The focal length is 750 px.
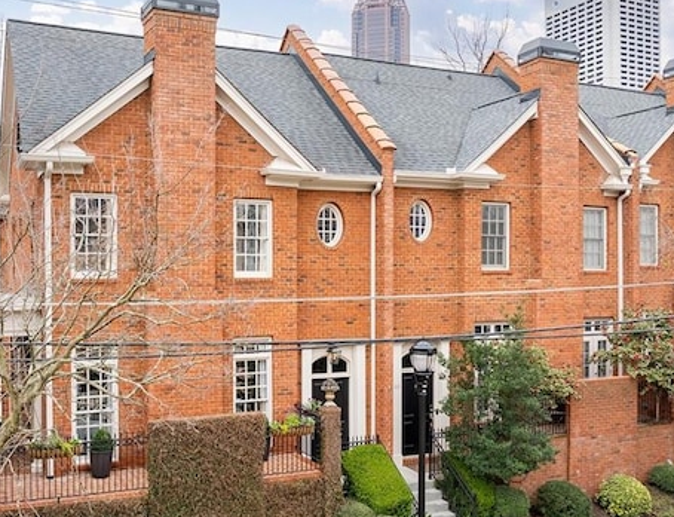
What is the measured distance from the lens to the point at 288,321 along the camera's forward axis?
1671 cm

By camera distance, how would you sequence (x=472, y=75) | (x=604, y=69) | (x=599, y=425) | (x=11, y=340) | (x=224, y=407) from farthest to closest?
1. (x=604, y=69)
2. (x=472, y=75)
3. (x=599, y=425)
4. (x=224, y=407)
5. (x=11, y=340)

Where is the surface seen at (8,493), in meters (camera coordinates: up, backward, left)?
(-4.00, -12.62, 5.59)

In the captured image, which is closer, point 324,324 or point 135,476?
point 135,476

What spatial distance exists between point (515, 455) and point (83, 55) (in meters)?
13.5

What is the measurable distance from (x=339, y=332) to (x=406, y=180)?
158 inches

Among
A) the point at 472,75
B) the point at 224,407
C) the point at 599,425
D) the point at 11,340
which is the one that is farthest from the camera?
the point at 472,75

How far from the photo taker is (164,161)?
14.9m

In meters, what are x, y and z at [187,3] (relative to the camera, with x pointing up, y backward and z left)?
(5.16, -15.33, 3.03)

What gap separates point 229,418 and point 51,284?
4.27 metres

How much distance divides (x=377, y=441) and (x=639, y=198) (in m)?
10.3

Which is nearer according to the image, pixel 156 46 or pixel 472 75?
pixel 156 46

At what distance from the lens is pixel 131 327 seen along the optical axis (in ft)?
47.6

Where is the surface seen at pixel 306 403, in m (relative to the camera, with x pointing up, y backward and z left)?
(-3.25, -16.81, 0.69)

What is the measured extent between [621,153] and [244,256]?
11.2m

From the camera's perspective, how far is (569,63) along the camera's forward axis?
65.2 ft

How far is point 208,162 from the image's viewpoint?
602 inches

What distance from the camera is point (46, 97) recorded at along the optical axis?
15.5 metres

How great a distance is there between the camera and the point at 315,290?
57.5 ft

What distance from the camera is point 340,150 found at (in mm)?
18318

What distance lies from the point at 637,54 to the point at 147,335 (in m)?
29.1

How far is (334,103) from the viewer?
19975 mm

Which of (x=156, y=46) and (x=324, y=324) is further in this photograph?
(x=324, y=324)
